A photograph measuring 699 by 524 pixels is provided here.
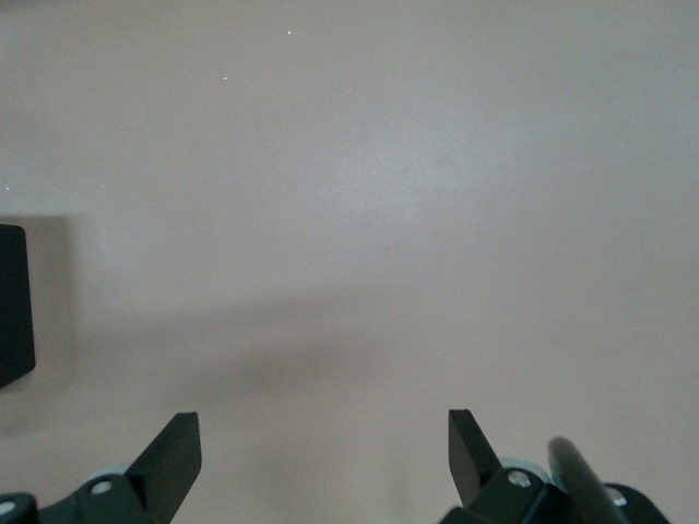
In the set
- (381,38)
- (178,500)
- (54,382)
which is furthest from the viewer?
(54,382)

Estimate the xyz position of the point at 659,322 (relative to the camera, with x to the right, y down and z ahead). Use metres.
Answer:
(0.472, 0.091, 0.644)

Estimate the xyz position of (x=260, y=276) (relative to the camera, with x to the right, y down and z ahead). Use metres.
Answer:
(-0.138, 0.020, 0.636)

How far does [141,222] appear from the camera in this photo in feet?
2.061

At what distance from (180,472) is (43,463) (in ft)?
2.376

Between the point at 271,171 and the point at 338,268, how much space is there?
0.566 feet

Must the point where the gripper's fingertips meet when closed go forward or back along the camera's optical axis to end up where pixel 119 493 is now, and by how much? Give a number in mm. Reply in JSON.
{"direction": "back", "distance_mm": 63}

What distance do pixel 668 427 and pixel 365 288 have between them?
528mm

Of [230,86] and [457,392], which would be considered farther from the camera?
[457,392]

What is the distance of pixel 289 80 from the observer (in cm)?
61.0

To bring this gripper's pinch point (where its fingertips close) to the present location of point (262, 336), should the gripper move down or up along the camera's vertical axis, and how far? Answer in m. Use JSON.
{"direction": "down", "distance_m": 0.052}

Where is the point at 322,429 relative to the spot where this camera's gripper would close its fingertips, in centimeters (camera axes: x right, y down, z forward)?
(-3.5, 20.0, 49.5)

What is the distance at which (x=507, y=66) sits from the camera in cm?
60.9

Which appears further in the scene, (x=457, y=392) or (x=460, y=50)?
(x=457, y=392)

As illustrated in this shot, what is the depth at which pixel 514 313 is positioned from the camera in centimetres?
64.3

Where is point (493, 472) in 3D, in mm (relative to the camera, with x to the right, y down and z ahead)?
(41, 60, 121)

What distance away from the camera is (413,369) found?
65.0 centimetres

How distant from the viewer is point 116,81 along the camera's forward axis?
1.999ft

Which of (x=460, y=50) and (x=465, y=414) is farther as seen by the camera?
(x=460, y=50)

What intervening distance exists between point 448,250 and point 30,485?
2.466 ft

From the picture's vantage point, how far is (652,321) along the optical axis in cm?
64.4

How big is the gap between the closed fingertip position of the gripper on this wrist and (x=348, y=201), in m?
0.487

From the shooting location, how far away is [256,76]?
60.9cm

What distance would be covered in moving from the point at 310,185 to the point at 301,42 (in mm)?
205

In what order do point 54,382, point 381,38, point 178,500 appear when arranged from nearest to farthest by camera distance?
point 178,500
point 381,38
point 54,382

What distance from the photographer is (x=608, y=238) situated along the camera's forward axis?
632 millimetres

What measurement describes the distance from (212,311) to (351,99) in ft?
1.236
